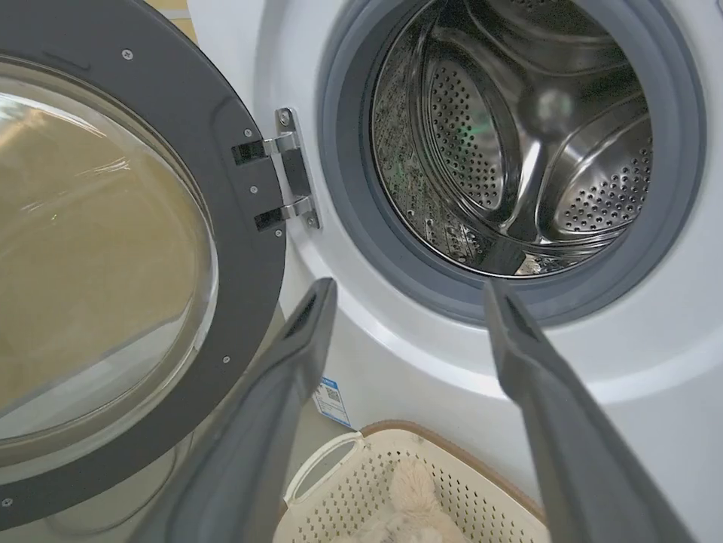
camera depth of the perforated steel drum at (517, 150) - 62.9 cm
estimated depth of the metal hinge at (291, 177) - 43.5 cm
the blue sticker at (330, 400) distance to camera - 64.1 cm
point (521, 171) depth from viewpoint - 64.2 cm
point (266, 256) depth - 43.7 cm
depth to point (415, 516) - 42.9 cm
sensor-to-point (678, 105) distance - 20.3 cm
point (698, 188) camera range - 21.8 cm
